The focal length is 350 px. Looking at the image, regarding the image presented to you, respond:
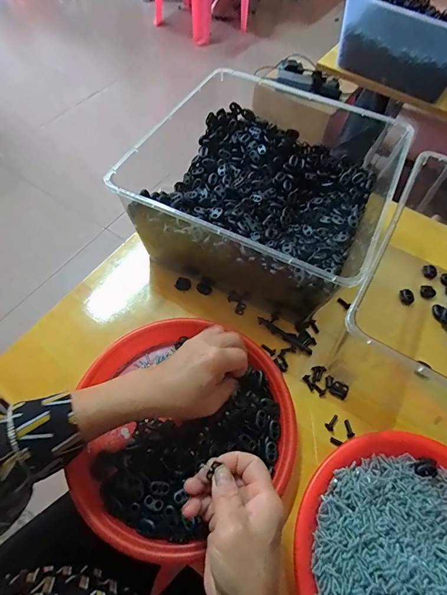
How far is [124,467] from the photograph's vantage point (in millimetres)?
359

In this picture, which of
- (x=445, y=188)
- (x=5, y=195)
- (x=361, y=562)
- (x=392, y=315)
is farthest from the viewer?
(x=5, y=195)

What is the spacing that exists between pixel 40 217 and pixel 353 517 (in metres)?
1.47

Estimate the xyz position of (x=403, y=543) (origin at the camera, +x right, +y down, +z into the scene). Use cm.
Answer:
(17.1, 23.4, 32.8)

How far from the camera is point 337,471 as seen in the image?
0.35 m

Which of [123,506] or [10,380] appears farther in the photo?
[10,380]

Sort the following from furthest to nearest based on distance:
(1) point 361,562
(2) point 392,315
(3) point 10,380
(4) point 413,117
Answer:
1. (4) point 413,117
2. (2) point 392,315
3. (3) point 10,380
4. (1) point 361,562

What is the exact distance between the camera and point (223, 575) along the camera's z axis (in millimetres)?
243

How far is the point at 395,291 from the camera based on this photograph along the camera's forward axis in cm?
49.3

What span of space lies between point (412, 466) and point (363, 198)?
13.90 inches

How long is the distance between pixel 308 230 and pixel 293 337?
16.0 cm

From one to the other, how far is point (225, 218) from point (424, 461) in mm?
357

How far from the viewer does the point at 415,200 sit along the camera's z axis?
1.31m

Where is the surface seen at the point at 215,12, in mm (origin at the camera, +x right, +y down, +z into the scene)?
(-51, -1816, 2201)

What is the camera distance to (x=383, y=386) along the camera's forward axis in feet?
1.38

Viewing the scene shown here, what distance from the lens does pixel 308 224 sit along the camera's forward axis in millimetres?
507

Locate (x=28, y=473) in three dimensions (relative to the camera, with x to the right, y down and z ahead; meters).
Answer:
(-0.164, 0.148, 0.290)

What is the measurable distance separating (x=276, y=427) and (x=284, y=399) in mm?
31

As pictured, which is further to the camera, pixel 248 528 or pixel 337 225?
pixel 337 225

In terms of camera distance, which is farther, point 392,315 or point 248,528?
point 392,315

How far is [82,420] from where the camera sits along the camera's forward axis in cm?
29.6

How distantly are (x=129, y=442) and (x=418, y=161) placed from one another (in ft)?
1.57

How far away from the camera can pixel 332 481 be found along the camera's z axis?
35.3cm
